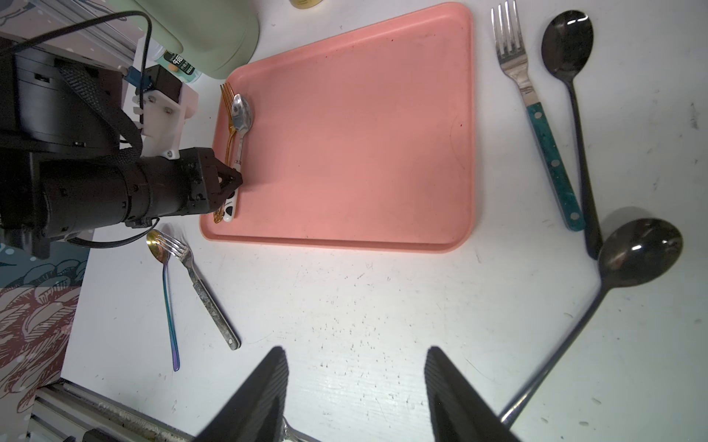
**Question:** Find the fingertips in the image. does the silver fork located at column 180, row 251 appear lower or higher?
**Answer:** The silver fork located at column 180, row 251 is higher in the image.

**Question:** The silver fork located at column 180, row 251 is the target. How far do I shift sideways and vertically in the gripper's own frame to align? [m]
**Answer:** The gripper should go 0.282 metres to the left and 0.133 metres down.

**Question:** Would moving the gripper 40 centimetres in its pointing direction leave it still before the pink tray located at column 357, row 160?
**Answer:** no

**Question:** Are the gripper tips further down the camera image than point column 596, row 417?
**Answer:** No.

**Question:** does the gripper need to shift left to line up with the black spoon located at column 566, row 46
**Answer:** no

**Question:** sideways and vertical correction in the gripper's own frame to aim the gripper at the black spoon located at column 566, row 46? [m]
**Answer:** To center the black spoon located at column 566, row 46 on the tool axis, the gripper moves 0.193 metres to the right and 0.118 metres up.

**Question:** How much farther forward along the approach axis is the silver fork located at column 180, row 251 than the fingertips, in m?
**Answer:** 0.269 metres forward.

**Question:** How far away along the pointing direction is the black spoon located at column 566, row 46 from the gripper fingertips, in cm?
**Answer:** Looks like 20.9 centimetres.

